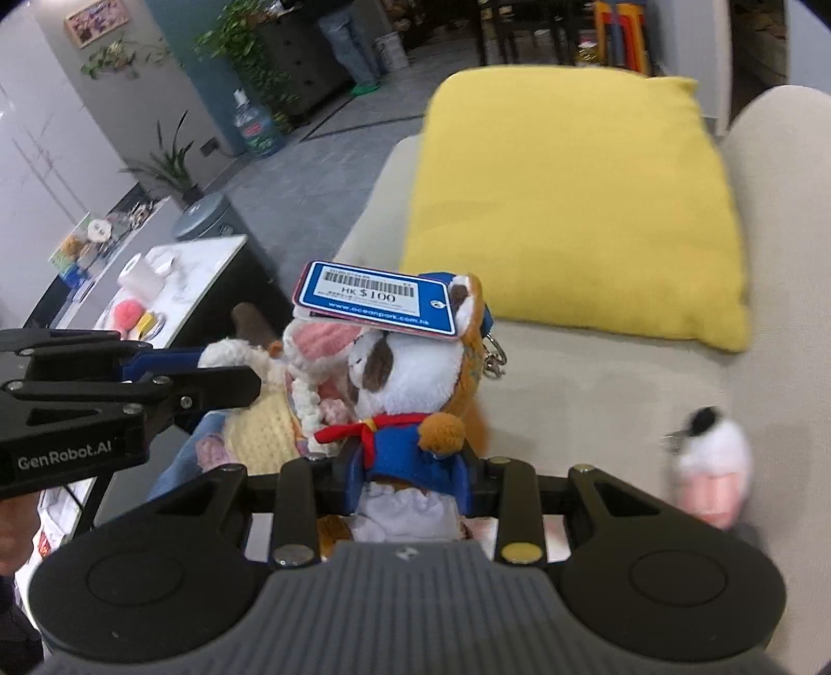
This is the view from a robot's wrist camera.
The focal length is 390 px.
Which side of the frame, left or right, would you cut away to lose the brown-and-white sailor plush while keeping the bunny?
right
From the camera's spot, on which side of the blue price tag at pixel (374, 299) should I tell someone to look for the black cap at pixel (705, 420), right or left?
right
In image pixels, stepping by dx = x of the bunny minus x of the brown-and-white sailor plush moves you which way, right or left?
left
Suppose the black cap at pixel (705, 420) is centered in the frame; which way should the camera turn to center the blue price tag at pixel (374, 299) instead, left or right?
left
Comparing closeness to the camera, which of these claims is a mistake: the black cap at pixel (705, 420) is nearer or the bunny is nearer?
the black cap is nearer
